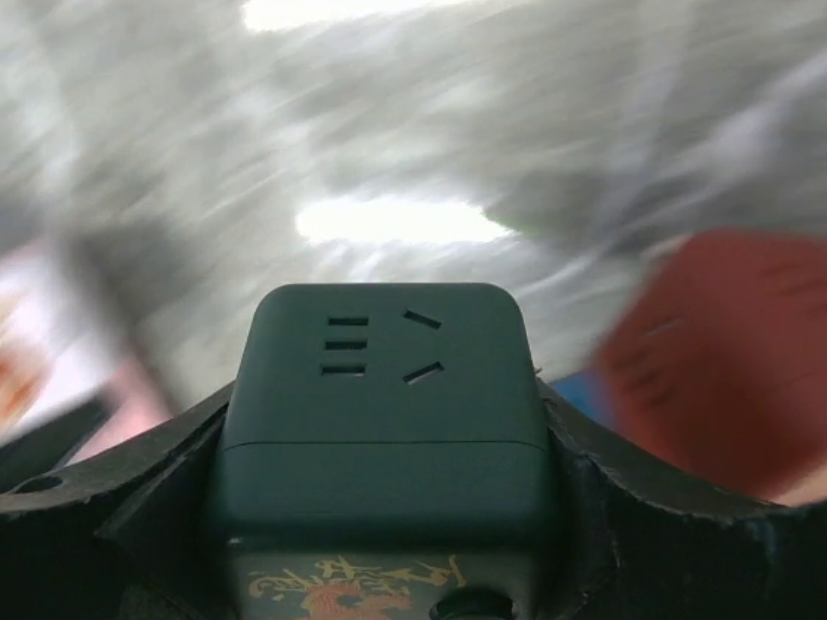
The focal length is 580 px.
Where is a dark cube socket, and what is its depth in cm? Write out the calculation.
Location: (382, 520)
Edges: (213, 472), (554, 472)
Span in pixels = 554 − 213 = 341 px
True span ≈ 5.4 cm
Distance = focal length × true span ÷ span in pixels = 580 × 5.4 ÷ 341 = 9.2 cm
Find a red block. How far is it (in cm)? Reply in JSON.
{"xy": [737, 367], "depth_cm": 11.9}
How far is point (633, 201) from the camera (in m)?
0.175
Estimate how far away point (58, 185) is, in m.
0.271
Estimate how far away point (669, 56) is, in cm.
15.3
